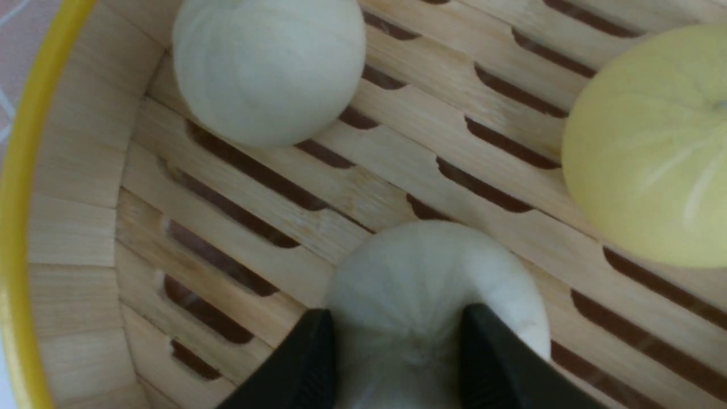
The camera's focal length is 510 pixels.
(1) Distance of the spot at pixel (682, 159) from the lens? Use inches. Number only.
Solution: 4.1
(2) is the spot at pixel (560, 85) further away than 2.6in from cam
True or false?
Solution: true
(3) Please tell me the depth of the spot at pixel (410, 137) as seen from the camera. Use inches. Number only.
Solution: 6.0
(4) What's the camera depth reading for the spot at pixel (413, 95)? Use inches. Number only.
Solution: 6.1
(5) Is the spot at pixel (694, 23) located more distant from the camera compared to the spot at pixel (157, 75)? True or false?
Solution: false
